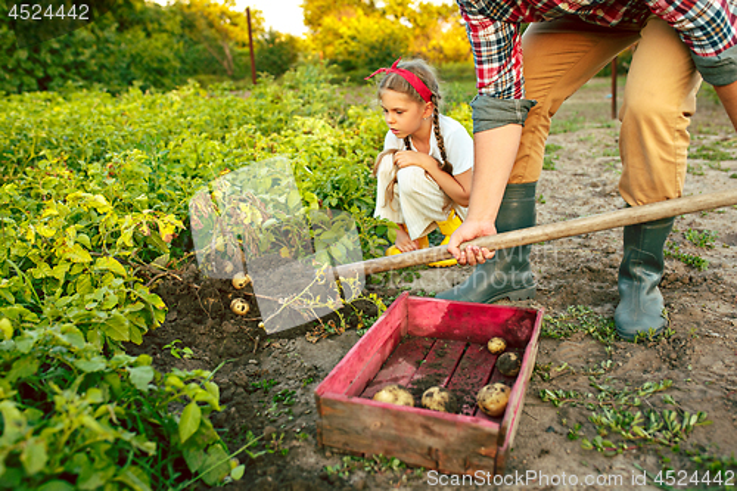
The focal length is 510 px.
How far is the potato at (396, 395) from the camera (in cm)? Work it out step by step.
Edges: (373, 395), (414, 403)
Physical span ≈ 13.3 cm
Span in pixels = √((414 - 373)² + (403 - 395)²) = 42 px
Distance from the camera = focal length × physical span / span in pixels = 510 × 13.3 / 42 = 161.5 cm
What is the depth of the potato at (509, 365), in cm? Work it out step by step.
Edges: (495, 364), (520, 364)
Physical span ≈ 9.5 cm
Span in pixels = 520 - 495 = 25 px
Distance from the camera = focal length × physical span / span in pixels = 510 × 9.5 / 25 = 193.8 cm
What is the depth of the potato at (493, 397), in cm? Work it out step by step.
Edges: (496, 382), (496, 417)
Physical span ≈ 11.2 cm
Span in pixels = 417 - 382 = 35 px
Distance from the camera = focal length × physical span / span in pixels = 510 × 11.2 / 35 = 163.2 cm
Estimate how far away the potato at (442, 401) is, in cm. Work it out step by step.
Edges: (421, 398), (459, 405)
Physical span ≈ 12.3 cm
Span in pixels = √((459 - 421)² + (405 - 398)²) = 39 px
Distance from the camera = focal length × physical span / span in pixels = 510 × 12.3 / 39 = 160.8 cm
